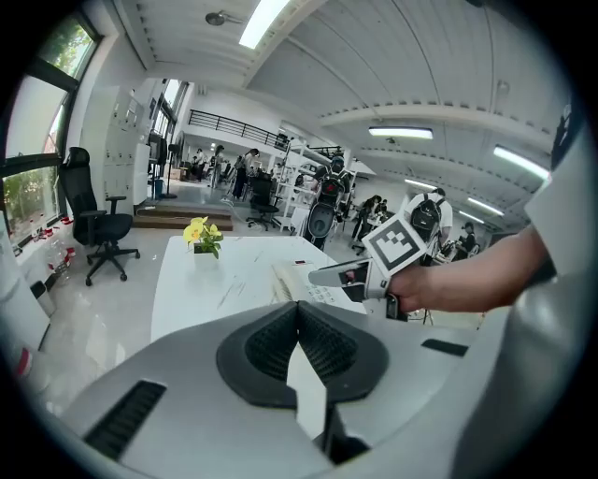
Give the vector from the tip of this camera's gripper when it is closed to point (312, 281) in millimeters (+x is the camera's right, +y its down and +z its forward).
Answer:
(20, 29, 141)

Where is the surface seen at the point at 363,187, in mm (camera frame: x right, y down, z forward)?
(2540, -1895, 5010)

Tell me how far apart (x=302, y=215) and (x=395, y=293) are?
7.422 feet

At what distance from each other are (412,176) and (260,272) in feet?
20.663

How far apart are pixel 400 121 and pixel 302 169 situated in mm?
2204

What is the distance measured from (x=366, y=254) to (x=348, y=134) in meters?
3.292

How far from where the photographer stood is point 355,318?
8.3 centimetres

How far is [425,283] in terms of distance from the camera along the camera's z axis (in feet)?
0.517

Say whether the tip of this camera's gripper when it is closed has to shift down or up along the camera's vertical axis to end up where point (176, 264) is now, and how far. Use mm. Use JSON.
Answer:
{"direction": "down", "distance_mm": 34}

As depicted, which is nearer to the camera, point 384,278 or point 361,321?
point 361,321

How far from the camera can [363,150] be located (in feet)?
12.907

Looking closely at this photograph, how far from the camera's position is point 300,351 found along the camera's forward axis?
248 mm

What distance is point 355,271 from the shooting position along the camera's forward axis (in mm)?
204

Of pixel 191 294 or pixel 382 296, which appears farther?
pixel 191 294

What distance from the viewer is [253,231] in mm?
2707

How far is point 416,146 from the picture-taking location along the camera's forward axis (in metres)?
2.430

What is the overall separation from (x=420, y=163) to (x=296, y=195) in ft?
11.980

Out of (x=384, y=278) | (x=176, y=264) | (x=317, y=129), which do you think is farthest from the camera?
(x=317, y=129)

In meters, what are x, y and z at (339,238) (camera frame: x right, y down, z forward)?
(1.224, 0.048, 3.983)

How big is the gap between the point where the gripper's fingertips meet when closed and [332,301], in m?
0.310

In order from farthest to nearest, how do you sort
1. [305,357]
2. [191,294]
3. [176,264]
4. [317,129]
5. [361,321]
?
[317,129] > [176,264] > [191,294] > [305,357] > [361,321]

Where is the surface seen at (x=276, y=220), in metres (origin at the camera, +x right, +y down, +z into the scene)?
(-0.517, -0.392, 3.375)

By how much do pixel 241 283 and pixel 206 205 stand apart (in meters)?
3.032

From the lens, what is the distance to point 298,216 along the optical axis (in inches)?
98.81

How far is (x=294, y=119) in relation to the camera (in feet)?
9.308

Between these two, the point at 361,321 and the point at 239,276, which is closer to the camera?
the point at 361,321

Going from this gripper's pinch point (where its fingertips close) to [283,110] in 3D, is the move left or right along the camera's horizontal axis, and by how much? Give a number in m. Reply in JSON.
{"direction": "left", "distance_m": 0.319}
